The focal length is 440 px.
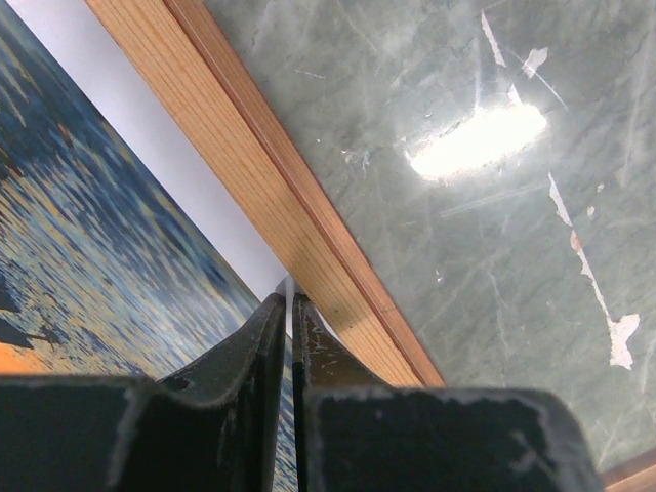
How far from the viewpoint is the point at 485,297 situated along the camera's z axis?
0.172 metres

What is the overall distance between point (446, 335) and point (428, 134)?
0.268 feet

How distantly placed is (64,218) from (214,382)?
3.29 inches

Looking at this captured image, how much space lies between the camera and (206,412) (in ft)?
0.136

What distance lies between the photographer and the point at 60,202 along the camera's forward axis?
12.3 centimetres

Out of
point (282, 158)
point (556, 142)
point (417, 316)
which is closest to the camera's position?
point (282, 158)

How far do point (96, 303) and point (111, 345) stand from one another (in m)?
0.017

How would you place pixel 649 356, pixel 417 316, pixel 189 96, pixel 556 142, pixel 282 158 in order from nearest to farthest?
pixel 189 96
pixel 282 158
pixel 556 142
pixel 417 316
pixel 649 356

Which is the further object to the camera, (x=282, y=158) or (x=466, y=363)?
(x=466, y=363)

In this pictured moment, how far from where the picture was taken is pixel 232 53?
11.7cm

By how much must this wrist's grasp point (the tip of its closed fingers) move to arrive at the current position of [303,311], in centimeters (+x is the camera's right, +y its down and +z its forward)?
(0.7, -0.1, -2.9)

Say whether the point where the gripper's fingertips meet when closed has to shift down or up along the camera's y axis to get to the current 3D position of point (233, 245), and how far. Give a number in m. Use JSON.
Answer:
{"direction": "up", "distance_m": 0.019}

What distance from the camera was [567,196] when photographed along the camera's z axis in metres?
0.158

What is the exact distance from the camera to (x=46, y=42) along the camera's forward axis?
4.18 inches

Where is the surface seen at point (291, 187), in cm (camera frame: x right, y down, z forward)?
(-1.0, -1.6, 12.2)

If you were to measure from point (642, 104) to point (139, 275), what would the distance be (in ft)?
0.560

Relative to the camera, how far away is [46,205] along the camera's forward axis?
123 millimetres

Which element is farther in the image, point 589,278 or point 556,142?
point 589,278

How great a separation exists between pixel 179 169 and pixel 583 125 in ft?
0.421

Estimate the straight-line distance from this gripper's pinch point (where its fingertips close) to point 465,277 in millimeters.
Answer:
67

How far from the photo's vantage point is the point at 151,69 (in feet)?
0.331

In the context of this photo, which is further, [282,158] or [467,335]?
[467,335]

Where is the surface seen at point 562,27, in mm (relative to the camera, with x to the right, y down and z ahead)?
(68, -64, 132)

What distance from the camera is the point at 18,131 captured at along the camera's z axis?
0.113 metres

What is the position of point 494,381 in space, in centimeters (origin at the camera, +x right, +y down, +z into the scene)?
(7.2, 5.9, 19.4)

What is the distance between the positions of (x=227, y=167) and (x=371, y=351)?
7.8 centimetres

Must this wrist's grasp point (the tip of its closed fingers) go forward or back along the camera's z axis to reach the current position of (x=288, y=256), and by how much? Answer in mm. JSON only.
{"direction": "back", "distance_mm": 21}
